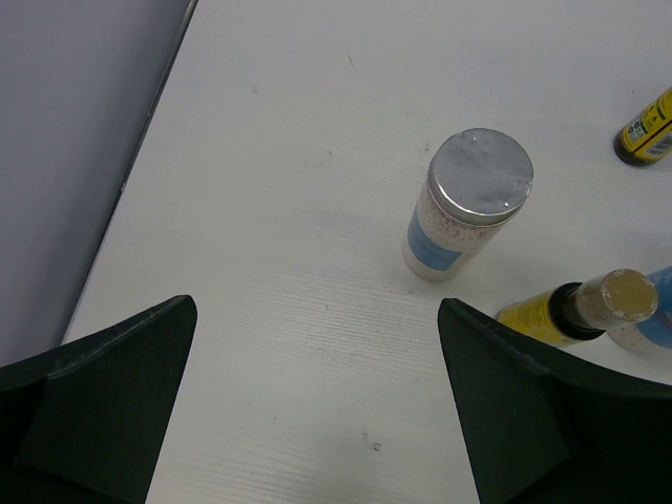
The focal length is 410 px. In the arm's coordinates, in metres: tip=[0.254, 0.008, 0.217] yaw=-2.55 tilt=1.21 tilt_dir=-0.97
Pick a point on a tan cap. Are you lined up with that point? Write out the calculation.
Tan cap: at (614, 299)
Spot straight below the gripper: (334, 358)
Error right in the picture ≈ 0.144 m
Error up in the picture ≈ 0.014 m
Picture right, in the arm's axes = (cos(yaw), sin(yaw)) = (cos(-2.55), sin(-2.55)) = (-0.830, -0.558)
Picture up, in the arm's axes = (-sin(yaw), cos(yaw)) = (0.558, -0.830)
Move = error right × picture right + error up × picture up = 0.144 × (-0.830, -0.558) + 0.014 × (0.558, -0.830) = (-0.112, -0.092) m
Target = tip + move = (0.254, 0.008) + (-0.112, -0.092) = (0.142, -0.084) m
Distance to move = √((-0.112)² + (-0.092)²) = 0.145 m
Lined up (within 0.02 m)? 0.145 ≥ 0.02, so no
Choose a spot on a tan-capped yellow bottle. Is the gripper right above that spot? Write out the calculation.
Tan-capped yellow bottle: at (572, 314)
Spot straight below the gripper: (334, 358)
Error right in the picture ≈ 0.140 m
Error up in the picture ≈ 0.013 m
Picture right, in the arm's axes = (cos(yaw), sin(yaw)) = (cos(-2.55), sin(-2.55)) = (-0.830, -0.558)
Picture up, in the arm's axes = (-sin(yaw), cos(yaw)) = (0.558, -0.830)
Move = error right × picture right + error up × picture up = 0.140 × (-0.830, -0.558) + 0.013 × (0.558, -0.830) = (-0.109, -0.089) m
Target = tip + move = (0.254, 0.008) + (-0.109, -0.089) = (0.145, -0.081) m
Distance to move = √((-0.109)² + (-0.089)²) = 0.141 m
Lined up (within 0.02 m)? 0.141 ≥ 0.02, so no
